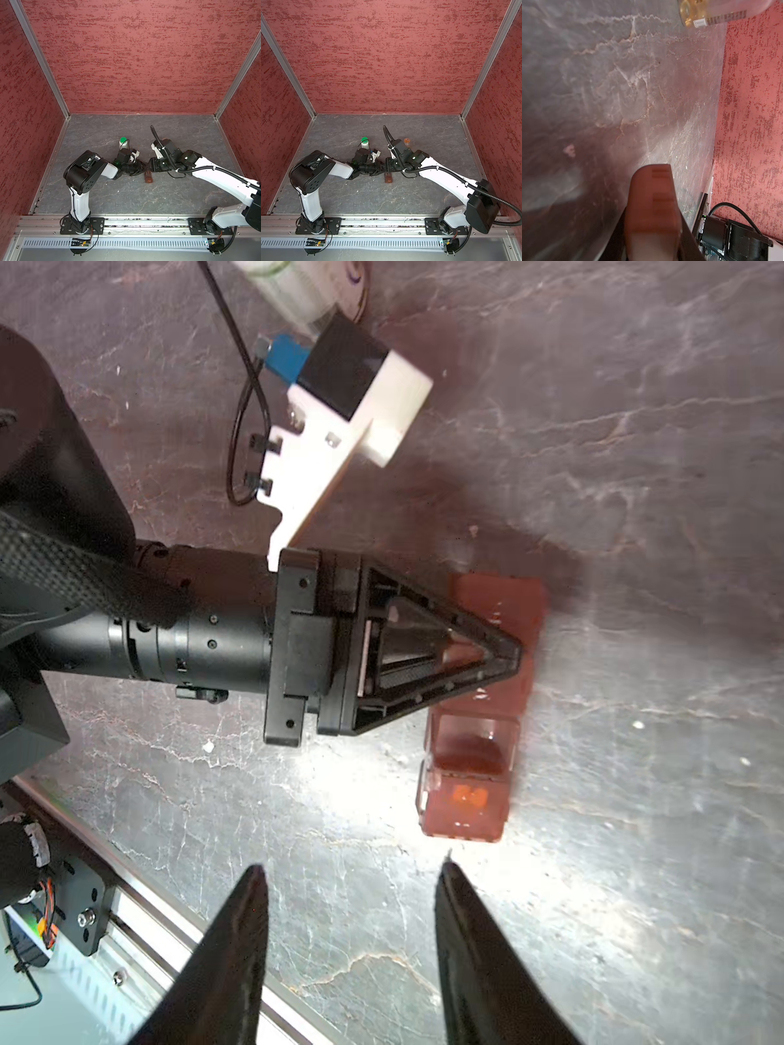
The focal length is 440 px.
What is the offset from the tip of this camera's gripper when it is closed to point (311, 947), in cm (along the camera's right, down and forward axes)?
(-4.0, 12.3, 17.9)

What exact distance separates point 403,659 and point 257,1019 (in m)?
0.130

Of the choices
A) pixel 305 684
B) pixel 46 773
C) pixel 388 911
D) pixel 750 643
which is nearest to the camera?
pixel 305 684

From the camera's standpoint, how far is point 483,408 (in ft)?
0.746

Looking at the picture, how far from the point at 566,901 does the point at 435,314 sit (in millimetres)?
285

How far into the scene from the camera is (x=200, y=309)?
0.288 meters

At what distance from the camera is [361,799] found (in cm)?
25.9

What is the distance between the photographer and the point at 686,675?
204 millimetres

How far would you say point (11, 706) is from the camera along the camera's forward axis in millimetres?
140

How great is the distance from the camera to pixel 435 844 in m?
0.245

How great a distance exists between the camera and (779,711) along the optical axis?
0.194 meters

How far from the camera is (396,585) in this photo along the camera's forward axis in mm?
168

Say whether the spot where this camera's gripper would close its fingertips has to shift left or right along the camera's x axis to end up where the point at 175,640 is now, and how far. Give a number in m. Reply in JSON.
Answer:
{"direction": "left", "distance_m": 0.070}

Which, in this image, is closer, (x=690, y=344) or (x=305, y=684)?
(x=305, y=684)

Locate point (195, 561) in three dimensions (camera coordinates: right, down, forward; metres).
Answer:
(-0.078, -0.034, 0.167)

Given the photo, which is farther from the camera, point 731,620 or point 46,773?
point 46,773

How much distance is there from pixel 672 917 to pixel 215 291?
0.422 m

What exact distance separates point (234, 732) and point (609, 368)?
278mm

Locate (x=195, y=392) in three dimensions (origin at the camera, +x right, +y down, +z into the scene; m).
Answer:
(-0.139, -0.172, 0.292)

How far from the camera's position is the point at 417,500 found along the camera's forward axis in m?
0.241

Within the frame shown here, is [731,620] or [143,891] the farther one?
[143,891]

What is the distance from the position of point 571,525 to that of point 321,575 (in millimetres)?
132

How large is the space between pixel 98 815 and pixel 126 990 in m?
0.127

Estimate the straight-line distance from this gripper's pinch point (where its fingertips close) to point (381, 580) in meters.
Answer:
0.104

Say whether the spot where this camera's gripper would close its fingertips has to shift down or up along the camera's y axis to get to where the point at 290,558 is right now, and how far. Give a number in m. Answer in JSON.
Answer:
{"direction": "up", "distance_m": 0.077}

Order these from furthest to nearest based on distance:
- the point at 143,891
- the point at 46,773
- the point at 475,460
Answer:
the point at 46,773 → the point at 143,891 → the point at 475,460

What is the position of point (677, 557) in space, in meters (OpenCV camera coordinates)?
(0.121, -0.039, 0.203)
